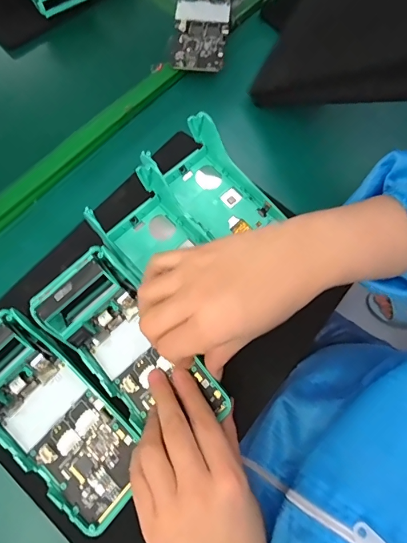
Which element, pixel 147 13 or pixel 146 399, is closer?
pixel 146 399

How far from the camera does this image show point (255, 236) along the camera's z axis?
27.8 centimetres

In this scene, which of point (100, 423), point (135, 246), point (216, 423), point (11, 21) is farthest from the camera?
point (11, 21)

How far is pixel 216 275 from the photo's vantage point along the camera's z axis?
27.8 cm

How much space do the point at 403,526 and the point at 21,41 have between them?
59.7 cm

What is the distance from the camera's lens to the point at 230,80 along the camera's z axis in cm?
45.3

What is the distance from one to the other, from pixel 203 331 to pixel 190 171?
20.7 centimetres

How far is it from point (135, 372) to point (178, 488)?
0.099m

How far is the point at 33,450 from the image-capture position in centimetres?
33.3

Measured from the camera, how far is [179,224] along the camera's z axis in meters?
0.399

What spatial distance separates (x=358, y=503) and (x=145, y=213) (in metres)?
0.287

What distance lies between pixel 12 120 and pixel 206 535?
0.497 metres

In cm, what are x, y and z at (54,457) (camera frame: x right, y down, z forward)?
(-12.0, 14.7, 33.0)

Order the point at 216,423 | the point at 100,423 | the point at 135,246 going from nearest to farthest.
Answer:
the point at 216,423
the point at 100,423
the point at 135,246

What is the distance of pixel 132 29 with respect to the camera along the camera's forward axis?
1.570 feet

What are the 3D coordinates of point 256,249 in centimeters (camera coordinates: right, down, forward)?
(3.7, -1.6, 27.4)

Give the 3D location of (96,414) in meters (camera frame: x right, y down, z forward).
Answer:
(-0.090, 0.117, 0.341)

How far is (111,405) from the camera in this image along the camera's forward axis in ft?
1.099

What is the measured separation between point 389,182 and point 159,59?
0.307m

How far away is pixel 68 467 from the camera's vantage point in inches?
12.98

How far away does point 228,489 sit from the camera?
0.924 ft

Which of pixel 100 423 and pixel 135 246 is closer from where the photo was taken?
pixel 100 423

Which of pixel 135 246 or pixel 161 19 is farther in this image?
pixel 161 19
